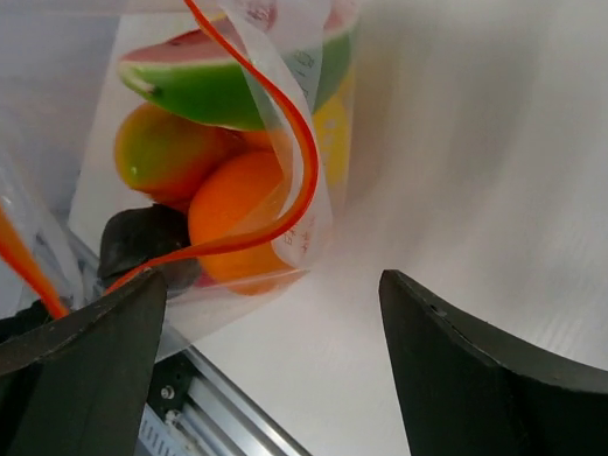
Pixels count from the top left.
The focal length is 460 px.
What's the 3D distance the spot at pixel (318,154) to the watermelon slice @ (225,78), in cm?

4.8 cm.

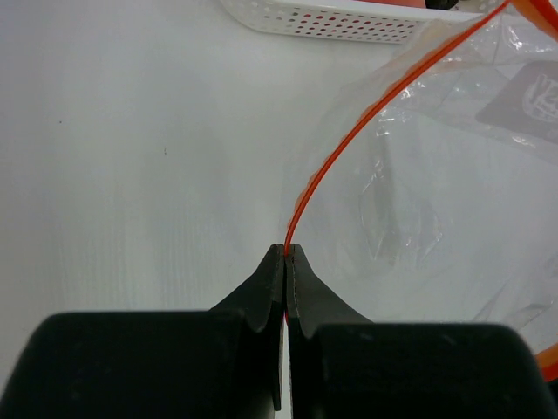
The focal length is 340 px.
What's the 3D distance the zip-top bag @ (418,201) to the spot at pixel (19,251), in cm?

38.7 cm.

